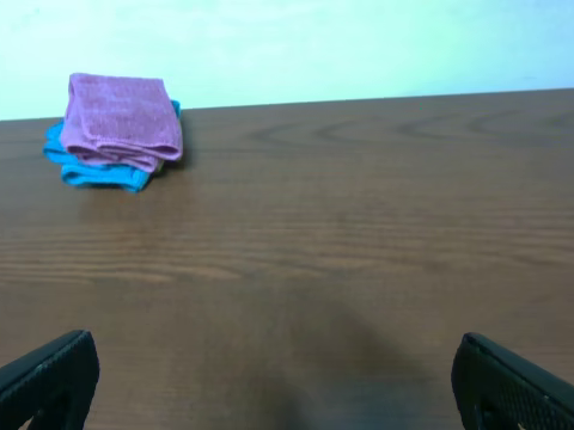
The estimated depth of pixel (x=402, y=238) from the camera is 372 millimetres.
Looking at pixel (x=394, y=393) and pixel (x=368, y=271), the one further back is pixel (x=368, y=271).
Pixel (x=431, y=345) has a depth from the camera of 286 millimetres.
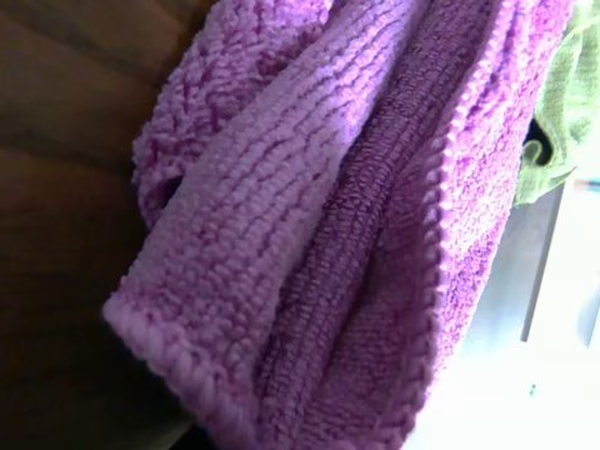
The estimated depth of pixel (x=401, y=429) from the camera is 64 millimetres.
Pixel (x=430, y=309) has a depth from the camera of 69 millimetres.
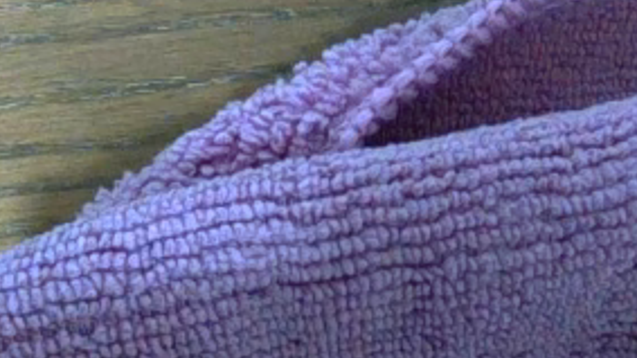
The estimated depth of pixel (x=539, y=118) from the camera is 82 millimetres.
Pixel (x=543, y=147) has a depth from the camera of 79 millimetres.
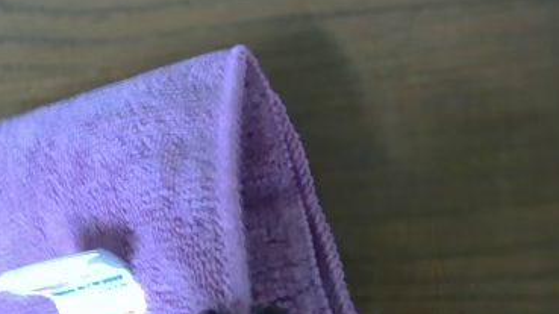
The estimated depth of pixel (x=461, y=246) from the camera is 137 millimetres.
Pixel (x=465, y=49) has a depth from the camera of 150 millimetres.
